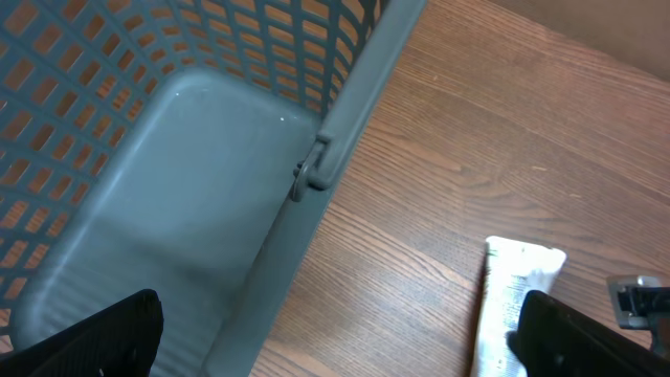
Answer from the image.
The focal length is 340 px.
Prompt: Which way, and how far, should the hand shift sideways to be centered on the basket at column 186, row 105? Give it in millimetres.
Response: 186 mm left.

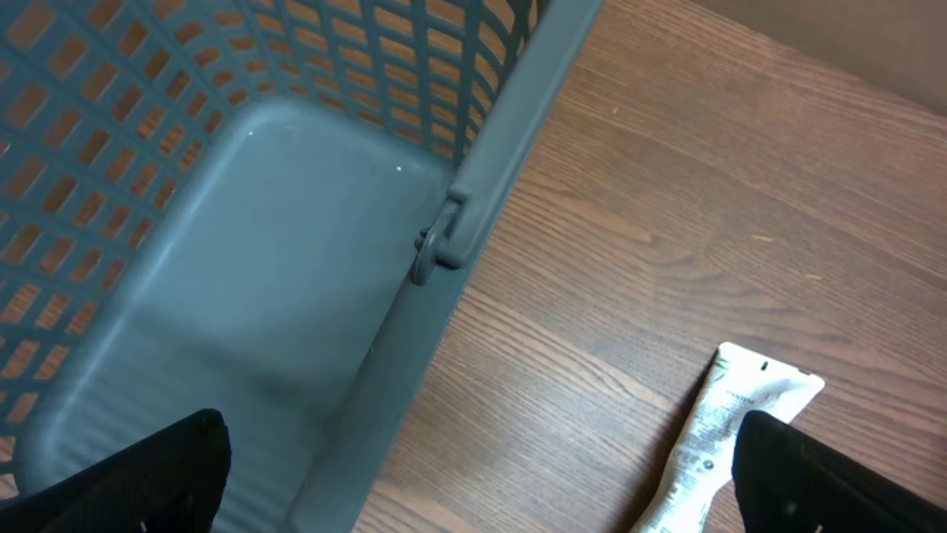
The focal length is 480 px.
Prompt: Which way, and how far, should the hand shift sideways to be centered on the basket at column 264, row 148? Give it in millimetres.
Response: 186 mm left.

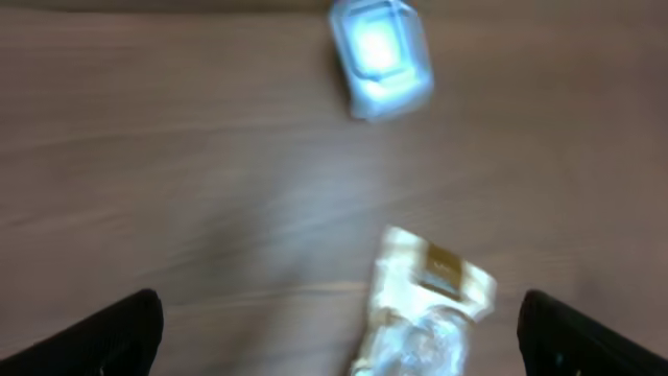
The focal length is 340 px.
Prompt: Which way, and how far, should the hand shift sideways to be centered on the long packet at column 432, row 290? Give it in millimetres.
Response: 128 mm right.

